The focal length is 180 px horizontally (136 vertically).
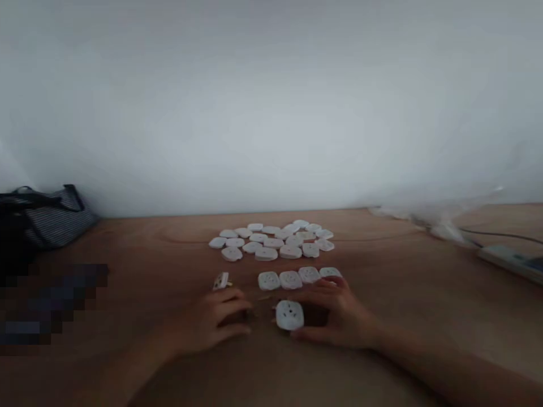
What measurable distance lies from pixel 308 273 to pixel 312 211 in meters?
0.34

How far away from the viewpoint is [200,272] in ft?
1.22

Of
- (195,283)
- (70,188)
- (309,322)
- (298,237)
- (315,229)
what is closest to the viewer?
(309,322)

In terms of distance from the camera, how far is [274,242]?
459mm

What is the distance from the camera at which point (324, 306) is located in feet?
0.80

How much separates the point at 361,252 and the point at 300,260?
0.15 m

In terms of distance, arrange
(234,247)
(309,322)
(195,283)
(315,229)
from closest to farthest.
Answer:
(309,322)
(195,283)
(234,247)
(315,229)

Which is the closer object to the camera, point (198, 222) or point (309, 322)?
point (309, 322)

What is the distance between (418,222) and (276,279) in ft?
1.67

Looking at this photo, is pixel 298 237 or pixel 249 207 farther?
pixel 249 207

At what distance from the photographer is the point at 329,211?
66.4cm

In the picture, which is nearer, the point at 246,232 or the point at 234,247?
the point at 234,247

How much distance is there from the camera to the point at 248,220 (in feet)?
1.97

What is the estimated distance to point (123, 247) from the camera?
18.43 inches

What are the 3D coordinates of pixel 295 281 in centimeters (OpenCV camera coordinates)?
(4.4, 19.5, 34.4)

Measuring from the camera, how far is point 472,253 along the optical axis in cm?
41.6

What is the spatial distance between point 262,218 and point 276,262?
23.0 centimetres

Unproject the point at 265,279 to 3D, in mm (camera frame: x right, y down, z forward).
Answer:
(-12, 194, 348)

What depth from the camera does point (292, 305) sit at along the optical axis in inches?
10.93

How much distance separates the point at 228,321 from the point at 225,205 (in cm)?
46.5

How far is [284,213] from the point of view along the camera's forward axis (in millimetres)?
654

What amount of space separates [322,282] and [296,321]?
0.08 m

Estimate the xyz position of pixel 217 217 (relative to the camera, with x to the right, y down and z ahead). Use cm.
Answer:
(-18.2, 6.5, 62.1)
